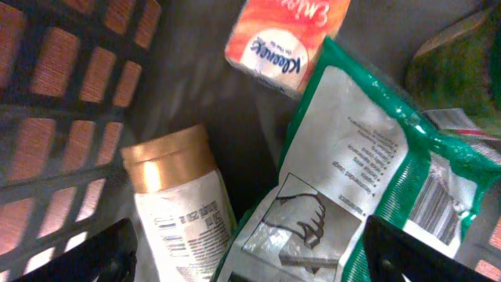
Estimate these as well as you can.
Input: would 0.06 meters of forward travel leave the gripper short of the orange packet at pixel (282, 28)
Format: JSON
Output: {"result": true}
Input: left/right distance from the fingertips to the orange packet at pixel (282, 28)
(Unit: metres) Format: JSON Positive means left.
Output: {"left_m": -0.018}
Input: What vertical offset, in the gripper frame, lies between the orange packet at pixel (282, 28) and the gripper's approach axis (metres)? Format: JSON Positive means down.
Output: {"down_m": -0.067}
